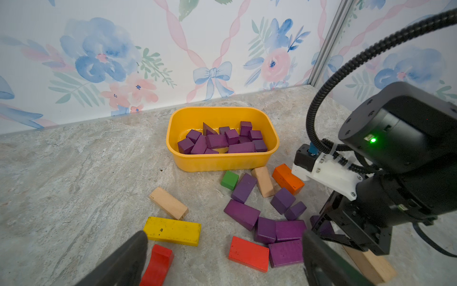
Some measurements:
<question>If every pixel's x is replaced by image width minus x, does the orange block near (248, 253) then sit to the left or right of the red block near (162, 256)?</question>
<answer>left</answer>
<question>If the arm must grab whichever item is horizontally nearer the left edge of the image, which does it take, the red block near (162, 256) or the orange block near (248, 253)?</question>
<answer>the red block</answer>
